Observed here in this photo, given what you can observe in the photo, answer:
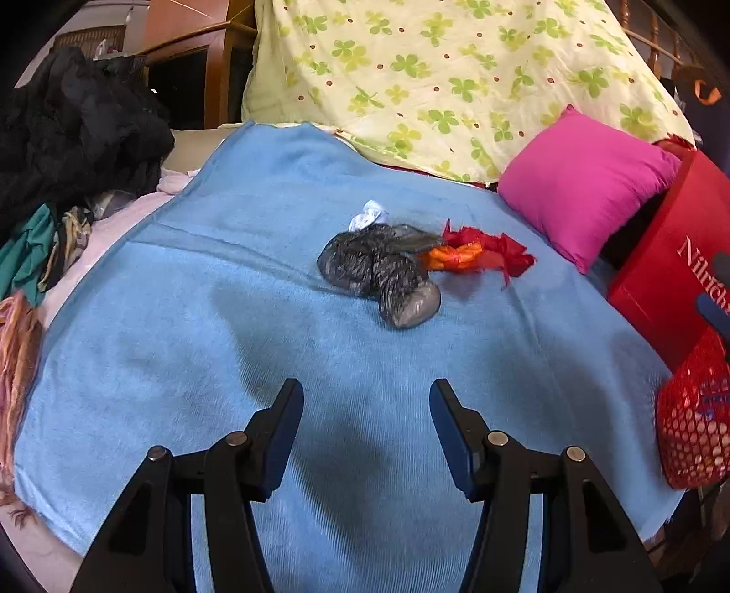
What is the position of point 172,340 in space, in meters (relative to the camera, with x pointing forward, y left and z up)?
(0.191, 0.156, -0.024)

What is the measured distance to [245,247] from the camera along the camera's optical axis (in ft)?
0.960

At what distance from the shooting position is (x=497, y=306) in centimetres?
26.8

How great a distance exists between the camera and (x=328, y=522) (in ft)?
0.399

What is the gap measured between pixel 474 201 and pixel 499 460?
576 mm

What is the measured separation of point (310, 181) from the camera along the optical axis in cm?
47.2

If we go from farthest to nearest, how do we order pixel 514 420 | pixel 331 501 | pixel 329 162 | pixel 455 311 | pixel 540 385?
pixel 329 162, pixel 455 311, pixel 540 385, pixel 514 420, pixel 331 501

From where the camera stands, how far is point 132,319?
19.6 centimetres

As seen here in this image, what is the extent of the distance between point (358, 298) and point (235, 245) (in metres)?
0.159

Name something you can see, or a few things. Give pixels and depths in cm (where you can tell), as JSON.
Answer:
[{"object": "white scrap", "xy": [368, 217], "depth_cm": 27.0}, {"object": "red paper bag", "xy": [675, 265]}, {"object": "blue blanket", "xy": [192, 338], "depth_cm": 19.5}, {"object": "crumpled grey plastic bag", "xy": [379, 274], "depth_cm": 22.9}, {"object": "pink pillow", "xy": [589, 183]}, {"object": "red mesh basket", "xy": [694, 420]}]

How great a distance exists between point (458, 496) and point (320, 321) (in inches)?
6.68

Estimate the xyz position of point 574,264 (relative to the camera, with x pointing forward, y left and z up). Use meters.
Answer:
(0.402, -0.394, 0.087)

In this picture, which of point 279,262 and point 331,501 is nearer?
point 331,501

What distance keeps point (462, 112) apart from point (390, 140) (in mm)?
301

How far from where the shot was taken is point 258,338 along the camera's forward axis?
0.677ft

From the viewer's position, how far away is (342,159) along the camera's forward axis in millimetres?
540

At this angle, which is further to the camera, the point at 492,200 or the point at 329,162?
the point at 492,200

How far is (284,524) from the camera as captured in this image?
0.119 m
